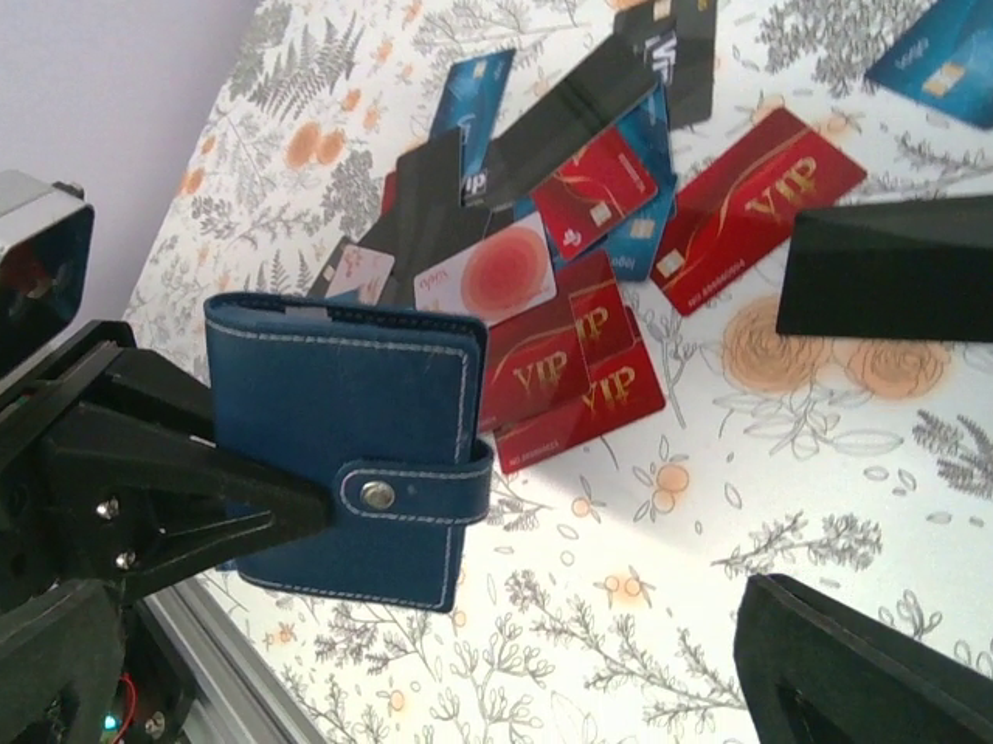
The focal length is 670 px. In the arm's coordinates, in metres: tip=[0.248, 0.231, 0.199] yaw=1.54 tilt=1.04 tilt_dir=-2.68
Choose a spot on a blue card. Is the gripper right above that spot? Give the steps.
Blue card: pixel (981, 50)
Spot straight below the gripper: (788, 646)
Error right in the image ≈ 0.106 m
Error up in the image ≈ 0.197 m
Image right, in the arm's axes = (cos(yaw), sin(yaw)) = (cos(1.54), sin(1.54)) = (0.031, 1.000)
Image up, in the arm's axes = (-sin(yaw), cos(yaw)) = (-1.000, 0.031)
Move = error right × image right + error up × image up = 0.106 × (0.031, 1.000) + 0.197 × (-1.000, 0.031) = (-0.194, 0.112) m
Target = tip + move = (0.248, 0.231) + (-0.194, 0.112) = (0.054, 0.343) m
Distance to move = √((-0.194)² + 0.112²) = 0.224 m
Lined up (within 0.02 m)? 0.224 ≥ 0.02, so no
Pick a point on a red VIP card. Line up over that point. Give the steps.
Red VIP card: pixel (781, 174)
Spot straight below the gripper: (788, 646)
Error right in the image ≈ 0.035 m
Error up in the image ≈ 0.180 m
Image right, in the arm's axes = (cos(yaw), sin(yaw)) = (cos(1.54), sin(1.54)) = (0.031, 1.000)
Image up, in the arm's axes = (-sin(yaw), cos(yaw)) = (-1.000, 0.031)
Move = error right × image right + error up × image up = 0.035 × (0.031, 1.000) + 0.180 × (-1.000, 0.031) = (-0.179, 0.041) m
Target = tip + move = (0.248, 0.231) + (-0.179, 0.041) = (0.069, 0.272) m
Distance to move = √((-0.179)² + 0.041²) = 0.184 m
Lined up already (within 0.02 m)? 0.184 ≥ 0.02, so no
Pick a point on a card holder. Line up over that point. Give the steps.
Card holder: pixel (346, 380)
Spot straight below the gripper: (788, 646)
Error right in the image ≈ -0.057 m
Error up in the image ≈ 0.064 m
Image right, in the arm's axes = (cos(yaw), sin(yaw)) = (cos(1.54), sin(1.54)) = (0.031, 1.000)
Image up, in the arm's axes = (-sin(yaw), cos(yaw)) = (-1.000, 0.031)
Move = error right × image right + error up × image up = -0.057 × (0.031, 1.000) + 0.064 × (-1.000, 0.031) = (-0.066, -0.055) m
Target = tip + move = (0.248, 0.231) + (-0.066, -0.055) = (0.182, 0.176) m
Distance to move = √((-0.066)² + (-0.055)²) = 0.086 m
Lined up already (within 0.02 m)? 0.086 ≥ 0.02, so no
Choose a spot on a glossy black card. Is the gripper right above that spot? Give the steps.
Glossy black card: pixel (945, 270)
Spot straight below the gripper: (788, 646)
Error right in the image ≈ 0.075 m
Error up in the image ≈ 0.118 m
Image right, in the arm's axes = (cos(yaw), sin(yaw)) = (cos(1.54), sin(1.54)) = (0.031, 1.000)
Image up, in the arm's axes = (-sin(yaw), cos(yaw)) = (-1.000, 0.031)
Move = error right × image right + error up × image up = 0.075 × (0.031, 1.000) + 0.118 × (-1.000, 0.031) = (-0.116, 0.079) m
Target = tip + move = (0.248, 0.231) + (-0.116, 0.079) = (0.132, 0.310) m
Distance to move = √((-0.116)² + 0.079²) = 0.140 m
Lined up (within 0.02 m)? 0.140 ≥ 0.02, so no
